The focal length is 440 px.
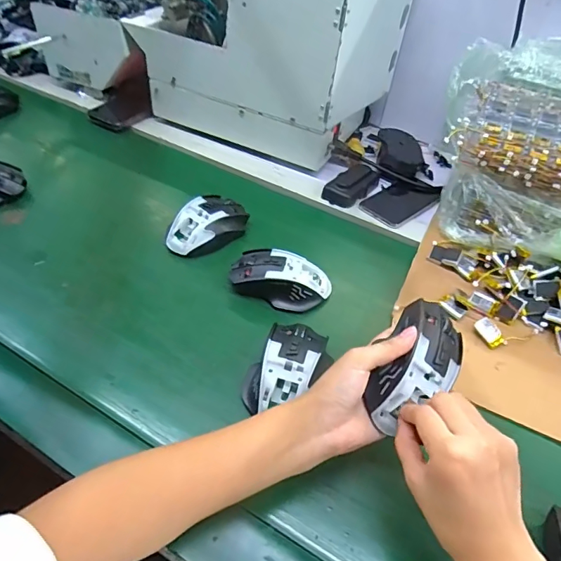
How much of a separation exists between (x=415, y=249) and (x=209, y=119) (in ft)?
1.305

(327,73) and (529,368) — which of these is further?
(327,73)

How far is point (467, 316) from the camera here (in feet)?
1.659

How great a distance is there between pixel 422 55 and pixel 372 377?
0.650 metres

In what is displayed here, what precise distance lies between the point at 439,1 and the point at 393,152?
0.853 feet

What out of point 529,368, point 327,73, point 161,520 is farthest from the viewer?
point 327,73

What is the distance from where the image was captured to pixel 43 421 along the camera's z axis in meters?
0.380

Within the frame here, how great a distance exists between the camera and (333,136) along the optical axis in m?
0.701

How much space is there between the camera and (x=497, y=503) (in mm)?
274

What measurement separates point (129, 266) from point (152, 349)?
130 millimetres

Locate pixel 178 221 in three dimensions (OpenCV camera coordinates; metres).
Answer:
(-0.130, -0.075, 0.560)

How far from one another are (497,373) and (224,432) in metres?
0.309

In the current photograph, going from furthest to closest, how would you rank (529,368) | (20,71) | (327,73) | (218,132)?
(20,71) → (218,132) → (327,73) → (529,368)

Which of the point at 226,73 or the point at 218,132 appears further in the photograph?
the point at 218,132

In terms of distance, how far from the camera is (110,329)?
1.523 ft

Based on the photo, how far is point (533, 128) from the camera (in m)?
0.520

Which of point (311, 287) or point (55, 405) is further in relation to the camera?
point (311, 287)

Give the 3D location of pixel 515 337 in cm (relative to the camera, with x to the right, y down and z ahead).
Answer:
(26.9, 6.5, 50.4)

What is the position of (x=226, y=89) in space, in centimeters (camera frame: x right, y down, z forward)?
(-8.3, -29.6, 68.3)

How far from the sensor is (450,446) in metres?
0.273

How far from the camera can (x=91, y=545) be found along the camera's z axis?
28.3cm

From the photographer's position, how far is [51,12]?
29.86 inches

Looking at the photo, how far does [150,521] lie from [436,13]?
811 mm
